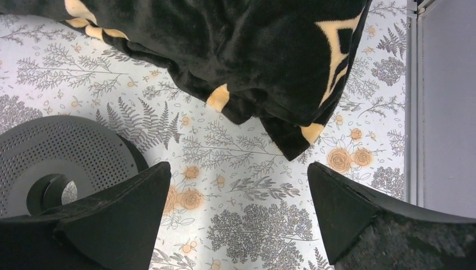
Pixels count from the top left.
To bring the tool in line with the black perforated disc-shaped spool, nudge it left.
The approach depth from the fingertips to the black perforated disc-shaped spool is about 9 centimeters.
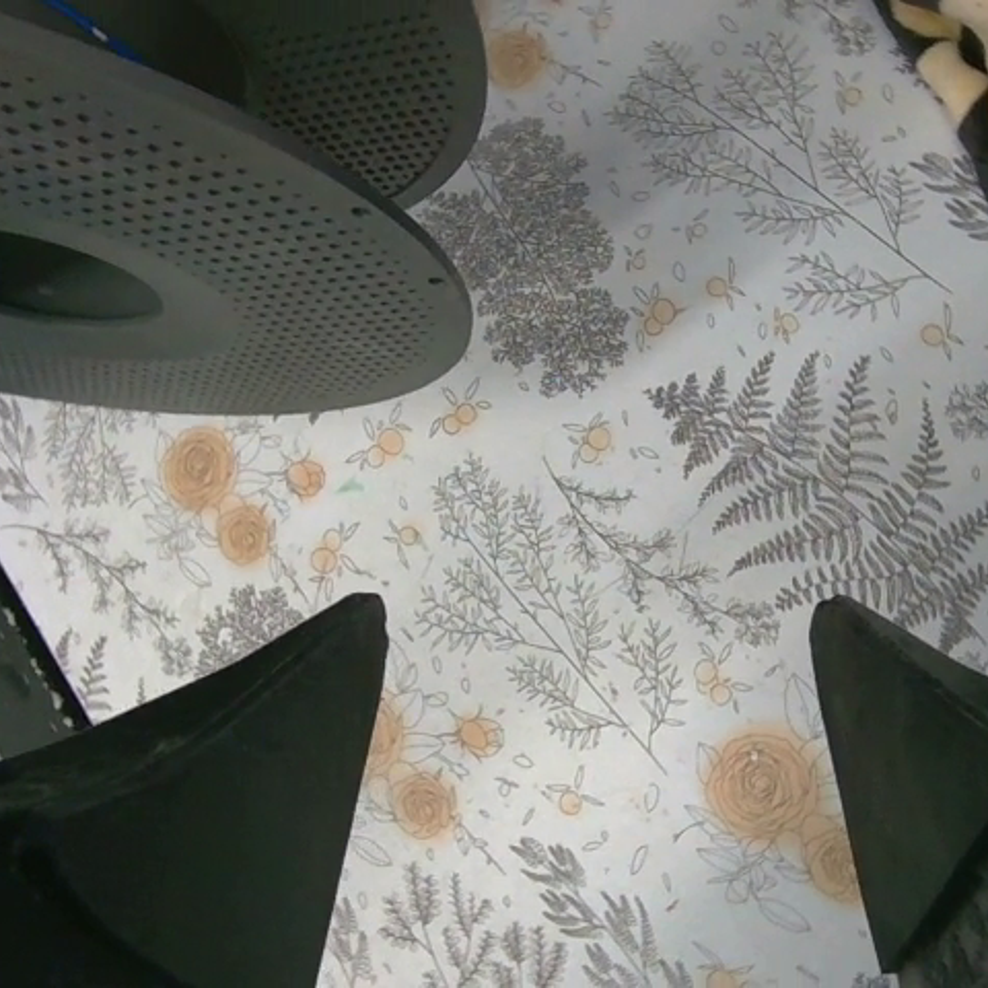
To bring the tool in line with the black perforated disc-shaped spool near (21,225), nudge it left.
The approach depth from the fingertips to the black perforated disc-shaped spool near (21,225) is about 6 centimeters.
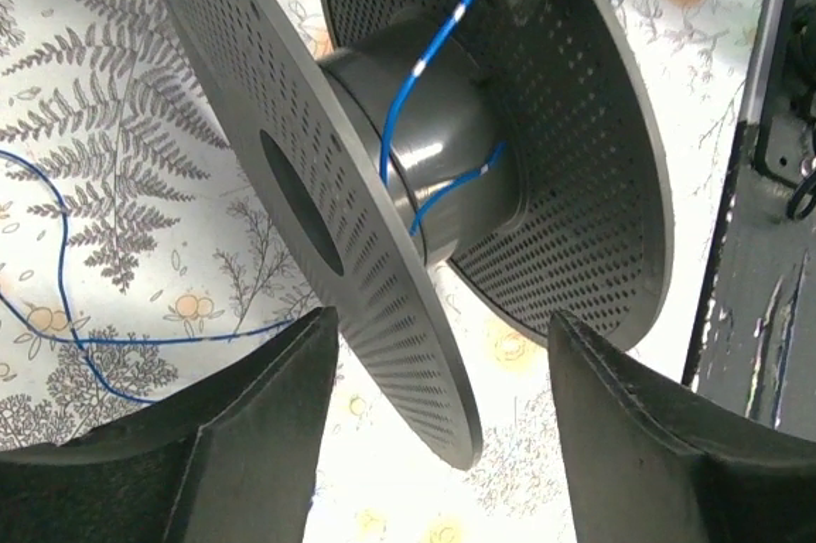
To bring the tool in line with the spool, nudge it right.
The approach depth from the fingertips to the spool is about 5 centimeters.
